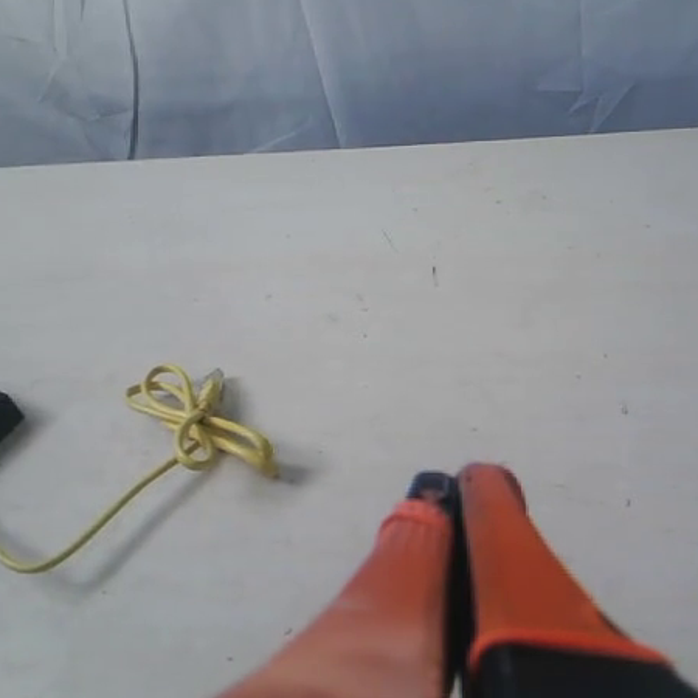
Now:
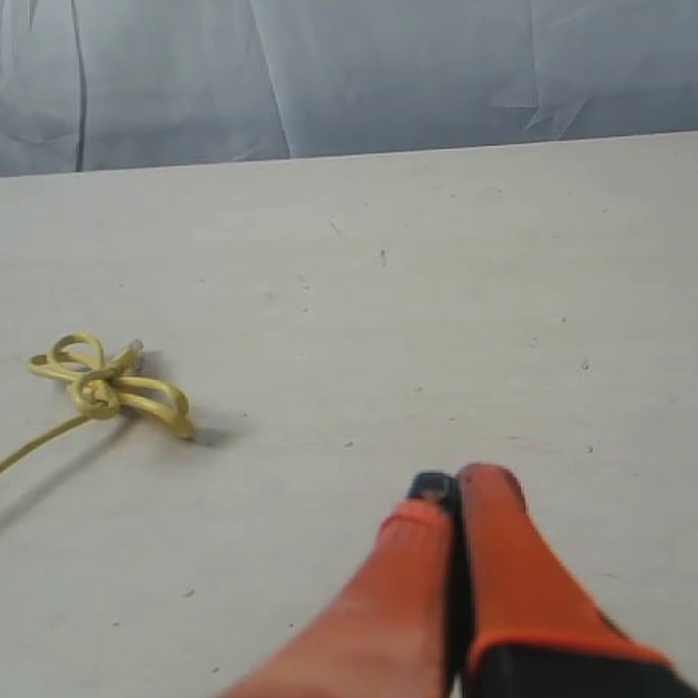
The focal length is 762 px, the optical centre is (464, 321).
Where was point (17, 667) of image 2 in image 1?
[152, 695]
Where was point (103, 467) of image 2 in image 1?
[200, 501]
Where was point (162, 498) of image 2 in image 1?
[255, 535]
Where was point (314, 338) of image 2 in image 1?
[376, 369]
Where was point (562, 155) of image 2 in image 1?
[606, 154]
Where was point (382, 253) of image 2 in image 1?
[434, 271]
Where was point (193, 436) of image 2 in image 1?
[277, 474]
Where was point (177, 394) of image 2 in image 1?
[262, 441]
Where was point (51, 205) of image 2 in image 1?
[118, 202]
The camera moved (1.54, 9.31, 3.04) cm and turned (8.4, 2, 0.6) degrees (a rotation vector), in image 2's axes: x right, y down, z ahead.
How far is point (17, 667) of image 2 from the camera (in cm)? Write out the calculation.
Match in image 1: (152, 695)
Lens distortion: small
With the camera's turn undone = (152, 695) rotated by (-8.4, -2, -0.6) degrees = (95, 857)
Disparity in y = 857 − 667 = 190 px
Pixels from centre = 857 − 321 = 536 px
Depth = (focal length × move down − pixels from centre × move ahead) / disparity = (762 × 9.31 − 536 × 3.04) / 190 = (7094.22 − 1629.44) / 190 = 5464.78 / 190 = 28.8 cm
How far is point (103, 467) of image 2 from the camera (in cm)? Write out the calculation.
Match in image 1: (200, 501)
Lens distortion: small
With the camera's turn undone = (200, 501) rotated by (-8.4, -2, -0.6) degrees = (159, 631)
Disparity in y = 631 − 467 = 164 px
Pixels from centre = 631 − 321 = 310 px
Depth = (focal length × move down − pixels from centre × move ahead) / disparity = (762 × 9.31 − 310 × 3.04) / 164 = (7094.22 − 942.4) / 164 = 6151.82 / 164 = 37.5 cm
